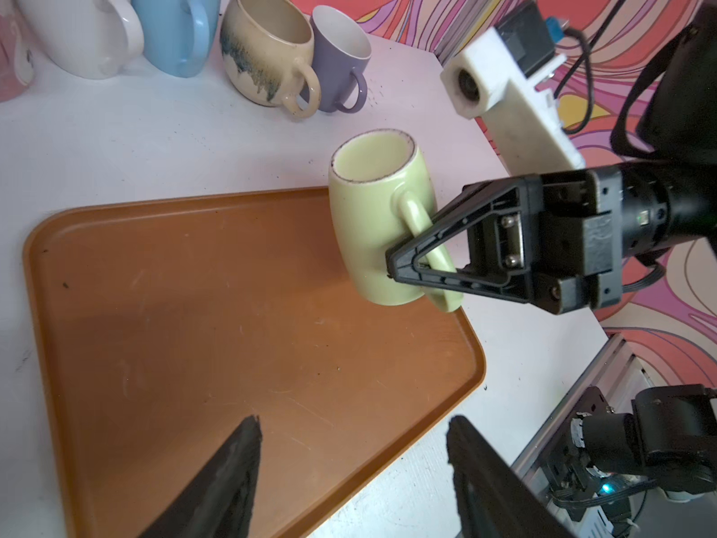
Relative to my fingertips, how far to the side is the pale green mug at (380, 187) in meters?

The horizontal offset in the image from the tool tip to the pale green mug at (380, 187) is 0.015 m right.

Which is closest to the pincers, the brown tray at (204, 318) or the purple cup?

Of the two candidates, the brown tray and the purple cup, the one nearest the TCP is the brown tray.

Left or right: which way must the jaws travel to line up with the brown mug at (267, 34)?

From the hand's current position, the brown mug at (267, 34) is to the left.

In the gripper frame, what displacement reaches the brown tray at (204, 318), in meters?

In the end effector's own frame, reaching the brown tray at (204, 318) takes a move of 0.122 m left, 0.060 m down and 0.138 m forward.

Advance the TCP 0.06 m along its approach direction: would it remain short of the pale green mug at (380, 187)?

Yep.

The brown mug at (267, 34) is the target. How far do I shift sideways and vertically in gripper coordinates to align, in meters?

In the gripper's own frame, pointing the fingers straight at the brown mug at (267, 34) calls for a shift of 0.087 m left and 0.144 m up.

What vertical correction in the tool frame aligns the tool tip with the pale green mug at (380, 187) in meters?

The TCP, moving up or down in the tool frame to center on the pale green mug at (380, 187), needs to go 0.049 m up.

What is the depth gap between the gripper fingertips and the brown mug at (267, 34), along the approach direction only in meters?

Moving straight along its axis, the tool tip reaches the level of the brown mug at (267, 34) after 0.305 m.

